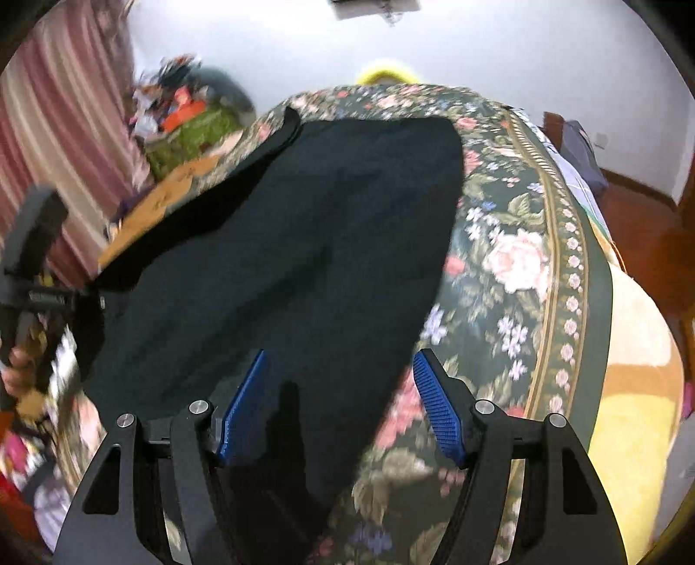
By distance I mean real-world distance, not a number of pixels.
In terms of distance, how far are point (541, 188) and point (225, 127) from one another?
1.747 m

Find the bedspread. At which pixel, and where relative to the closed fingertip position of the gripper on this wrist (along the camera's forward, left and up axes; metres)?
(521, 261), offset (0.044, -0.140, 0.058)

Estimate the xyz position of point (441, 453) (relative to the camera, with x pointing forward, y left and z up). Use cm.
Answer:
(12.7, -5.9, -9.6)

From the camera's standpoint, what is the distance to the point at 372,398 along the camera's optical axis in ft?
0.481

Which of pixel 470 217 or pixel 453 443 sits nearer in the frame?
pixel 453 443

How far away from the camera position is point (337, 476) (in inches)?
4.81

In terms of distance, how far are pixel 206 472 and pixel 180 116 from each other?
1.665 meters

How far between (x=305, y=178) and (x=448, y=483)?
0.274 m

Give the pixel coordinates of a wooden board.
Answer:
(165,204)

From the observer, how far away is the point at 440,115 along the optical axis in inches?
18.29

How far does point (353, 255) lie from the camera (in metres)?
0.198

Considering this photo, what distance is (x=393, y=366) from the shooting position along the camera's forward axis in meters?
0.158

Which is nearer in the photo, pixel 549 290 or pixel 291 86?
pixel 549 290

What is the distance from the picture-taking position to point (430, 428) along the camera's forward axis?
13.7cm

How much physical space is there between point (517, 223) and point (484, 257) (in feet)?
0.162

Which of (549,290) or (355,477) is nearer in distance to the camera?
(355,477)

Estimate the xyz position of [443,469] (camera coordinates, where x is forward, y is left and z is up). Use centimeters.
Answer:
(12.1, -6.0, -10.5)

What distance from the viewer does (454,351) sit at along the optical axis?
164 mm

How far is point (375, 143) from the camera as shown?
0.870ft

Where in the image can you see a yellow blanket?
[639,348]
